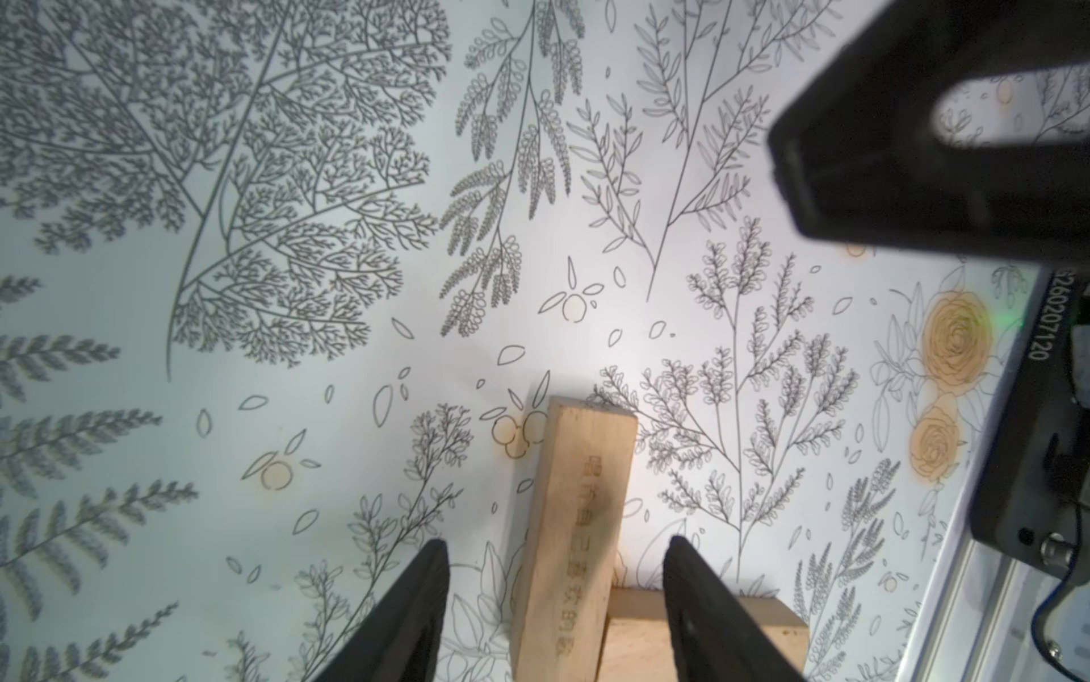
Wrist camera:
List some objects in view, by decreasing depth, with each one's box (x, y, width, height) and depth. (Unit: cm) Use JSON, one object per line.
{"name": "wooden block", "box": [598, 588, 211, 94], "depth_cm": 11.6}
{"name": "wooden block", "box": [510, 398, 128, 284], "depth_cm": 10.9}

